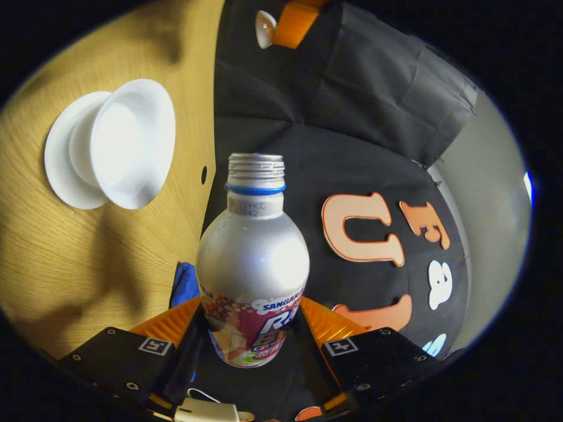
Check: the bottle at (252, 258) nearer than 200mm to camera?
yes
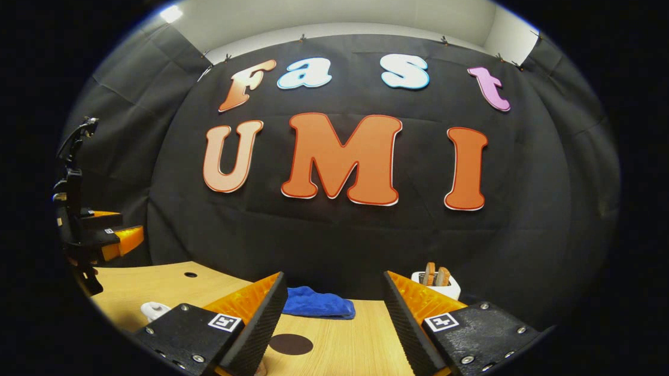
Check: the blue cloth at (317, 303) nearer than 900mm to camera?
yes
